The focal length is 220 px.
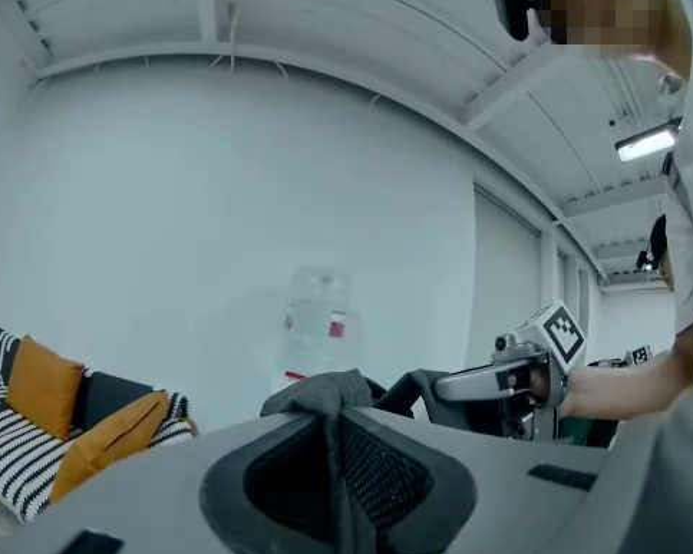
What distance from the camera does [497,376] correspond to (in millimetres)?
191

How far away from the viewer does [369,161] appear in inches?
56.41

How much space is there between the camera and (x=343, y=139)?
1.40m

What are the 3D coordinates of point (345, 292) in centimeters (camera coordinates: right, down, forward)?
(-0.6, 6.4, 92.4)

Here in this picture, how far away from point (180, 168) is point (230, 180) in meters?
0.33

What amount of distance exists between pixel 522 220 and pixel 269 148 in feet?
9.86

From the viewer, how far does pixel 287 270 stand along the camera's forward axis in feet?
3.65

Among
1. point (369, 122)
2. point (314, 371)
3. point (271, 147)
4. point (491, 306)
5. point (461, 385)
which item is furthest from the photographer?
point (491, 306)

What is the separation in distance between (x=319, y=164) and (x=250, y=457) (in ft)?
4.81

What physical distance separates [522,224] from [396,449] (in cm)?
338.6

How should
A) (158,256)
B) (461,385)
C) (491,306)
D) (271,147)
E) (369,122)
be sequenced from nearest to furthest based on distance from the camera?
(461,385)
(158,256)
(271,147)
(369,122)
(491,306)

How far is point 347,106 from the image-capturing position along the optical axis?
147.2 cm

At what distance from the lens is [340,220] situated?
1.27 m

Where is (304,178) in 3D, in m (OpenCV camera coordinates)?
(-0.241, -0.591, 1.245)

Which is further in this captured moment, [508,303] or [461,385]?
[508,303]

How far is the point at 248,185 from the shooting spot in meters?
1.13

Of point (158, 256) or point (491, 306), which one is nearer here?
point (158, 256)

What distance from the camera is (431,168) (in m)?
1.65

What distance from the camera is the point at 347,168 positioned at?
1362mm

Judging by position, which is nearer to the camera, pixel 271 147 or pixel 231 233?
pixel 231 233

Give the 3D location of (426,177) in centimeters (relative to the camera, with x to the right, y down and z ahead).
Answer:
(62.4, -78.6, 160.7)

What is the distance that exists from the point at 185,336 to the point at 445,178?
211.7 centimetres

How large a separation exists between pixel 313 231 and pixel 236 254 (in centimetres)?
43.4
